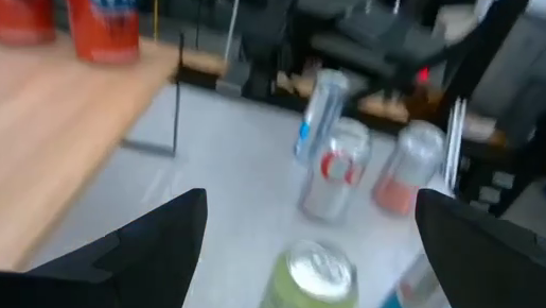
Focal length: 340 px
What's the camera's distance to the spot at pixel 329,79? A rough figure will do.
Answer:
50 cm
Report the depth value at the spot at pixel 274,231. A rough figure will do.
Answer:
43 cm
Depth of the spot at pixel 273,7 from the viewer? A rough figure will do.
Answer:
59 cm
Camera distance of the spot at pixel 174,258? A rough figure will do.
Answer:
8 cm
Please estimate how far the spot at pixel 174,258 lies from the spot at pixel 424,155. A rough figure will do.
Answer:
42 cm
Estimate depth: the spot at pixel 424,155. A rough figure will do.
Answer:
44 cm
